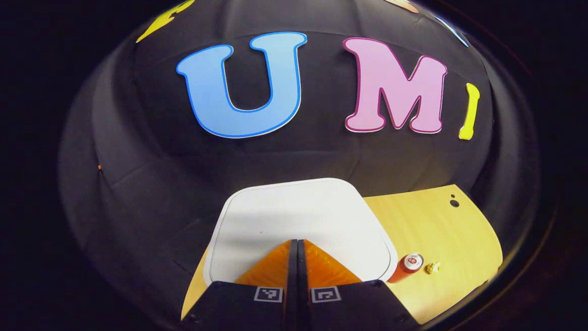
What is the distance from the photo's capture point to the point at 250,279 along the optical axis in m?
0.08

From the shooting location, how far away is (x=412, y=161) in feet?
1.53

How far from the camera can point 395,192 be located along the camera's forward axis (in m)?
0.58

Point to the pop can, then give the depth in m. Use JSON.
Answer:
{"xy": [407, 267], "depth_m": 0.220}

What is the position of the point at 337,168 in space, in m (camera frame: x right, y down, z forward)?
(0.139, 0.011, 0.496)

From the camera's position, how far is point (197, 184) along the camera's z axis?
0.53 m

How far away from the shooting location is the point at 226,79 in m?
0.32

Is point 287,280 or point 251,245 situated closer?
point 287,280

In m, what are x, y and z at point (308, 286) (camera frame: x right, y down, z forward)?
(0.008, 0.081, 0.070)

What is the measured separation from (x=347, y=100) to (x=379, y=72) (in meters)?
0.13

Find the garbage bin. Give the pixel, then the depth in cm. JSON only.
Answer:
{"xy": [299, 215], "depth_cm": 21.1}

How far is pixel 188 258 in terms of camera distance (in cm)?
48.7

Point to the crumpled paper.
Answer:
(433, 267)

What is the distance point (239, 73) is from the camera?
1.033 feet

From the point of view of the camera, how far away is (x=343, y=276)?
3.02 inches

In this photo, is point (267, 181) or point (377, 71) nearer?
point (377, 71)

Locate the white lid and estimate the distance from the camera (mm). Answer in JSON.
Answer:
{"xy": [258, 210], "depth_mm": 229}

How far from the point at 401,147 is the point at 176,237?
973 mm

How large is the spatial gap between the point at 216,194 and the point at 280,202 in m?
0.43

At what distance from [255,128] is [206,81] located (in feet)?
0.67

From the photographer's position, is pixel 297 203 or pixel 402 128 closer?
pixel 297 203
